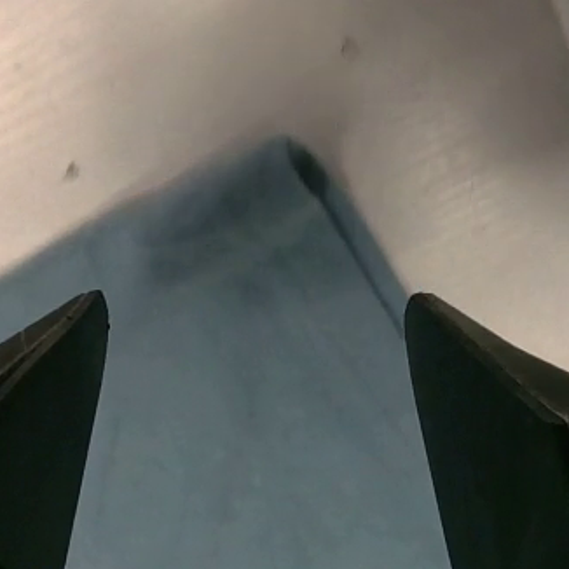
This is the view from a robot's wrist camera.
Tell me the distance between the camera and the cloth at [257, 496]. [inches] Return JSON. -> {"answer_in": 8.7}
